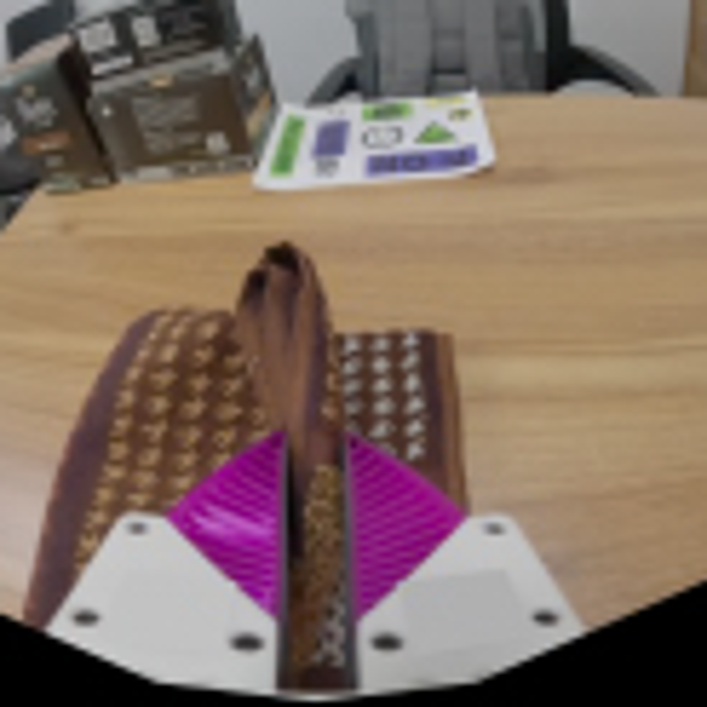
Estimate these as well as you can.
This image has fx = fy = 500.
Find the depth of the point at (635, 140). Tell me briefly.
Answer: The point at (635, 140) sits 35.5 centimeters from the camera.
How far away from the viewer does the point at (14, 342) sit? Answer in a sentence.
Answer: From the lens, the point at (14, 342) is about 32.0 centimeters away.
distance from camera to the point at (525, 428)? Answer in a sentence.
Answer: From the viewpoint of this photo, the point at (525, 428) is 23.6 centimeters away.
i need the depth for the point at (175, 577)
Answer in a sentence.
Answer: From the viewpoint of this photo, the point at (175, 577) is 8.6 centimeters away.
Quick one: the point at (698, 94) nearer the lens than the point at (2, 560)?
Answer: Nope.
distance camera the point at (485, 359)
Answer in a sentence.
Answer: By my estimate, the point at (485, 359) is 26.3 centimeters from the camera.
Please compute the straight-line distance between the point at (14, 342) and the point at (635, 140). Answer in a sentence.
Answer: The point at (14, 342) and the point at (635, 140) are 53.2 centimeters apart.
